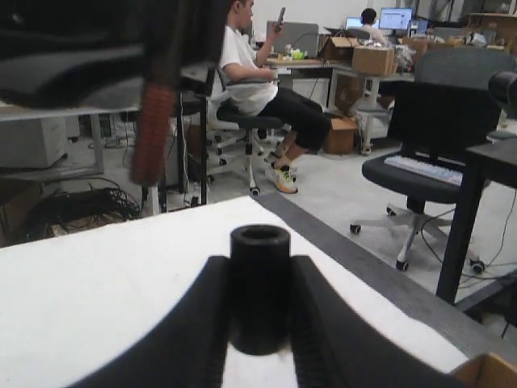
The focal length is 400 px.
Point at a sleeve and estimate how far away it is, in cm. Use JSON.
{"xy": [230, 52], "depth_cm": 228.0}
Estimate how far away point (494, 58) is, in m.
1.70
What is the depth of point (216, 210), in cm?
77.8
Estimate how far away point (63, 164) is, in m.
2.89
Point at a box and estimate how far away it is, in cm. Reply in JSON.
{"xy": [338, 143], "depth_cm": 335.7}
